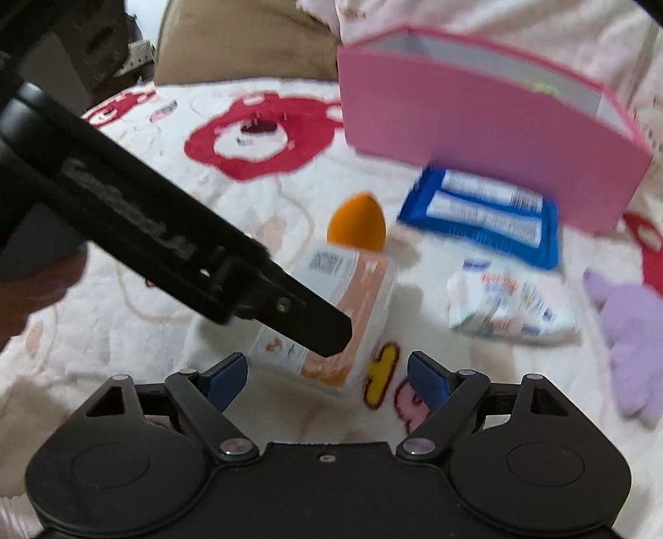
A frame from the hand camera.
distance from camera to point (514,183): 22.2 cm.
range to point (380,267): 17.1 cm.
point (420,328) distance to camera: 17.8 cm.
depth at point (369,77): 21.6 cm.
